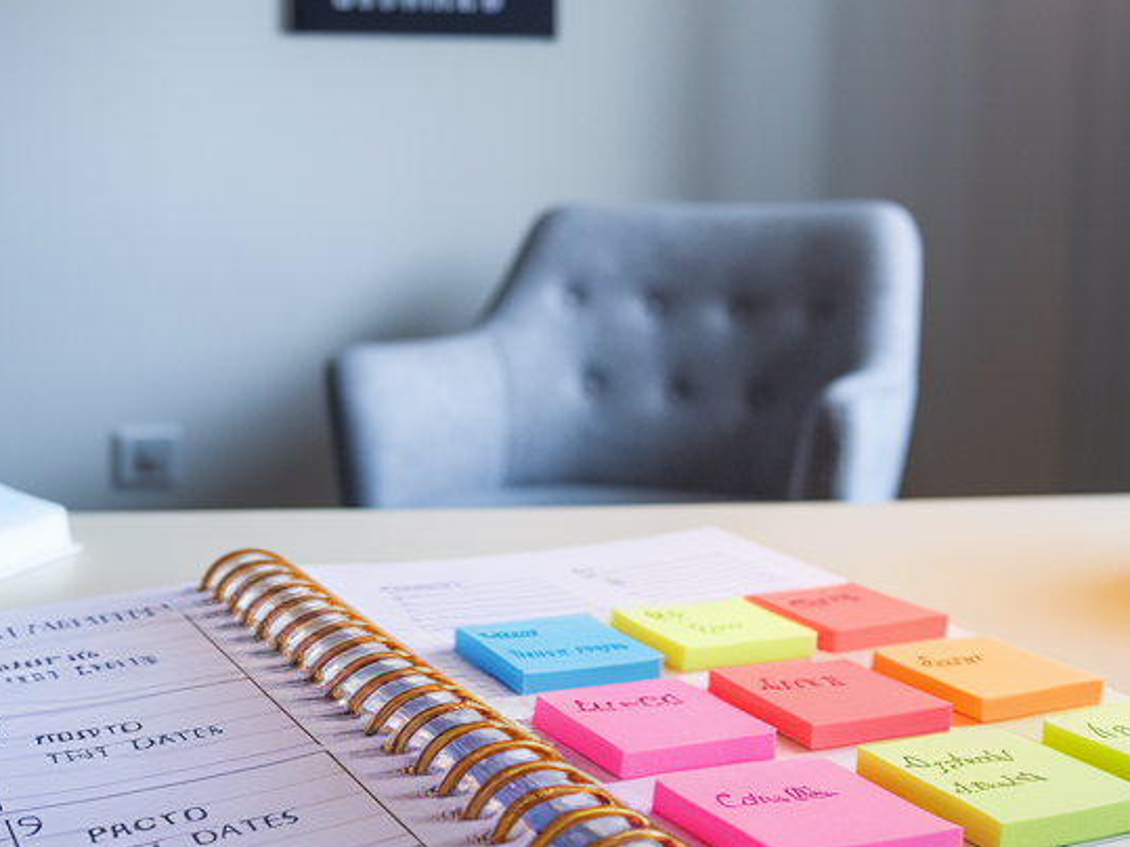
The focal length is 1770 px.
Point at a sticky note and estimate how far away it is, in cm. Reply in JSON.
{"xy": [803, 820], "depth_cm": 33.2}
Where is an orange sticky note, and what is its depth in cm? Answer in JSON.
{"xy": [988, 680], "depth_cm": 41.9}
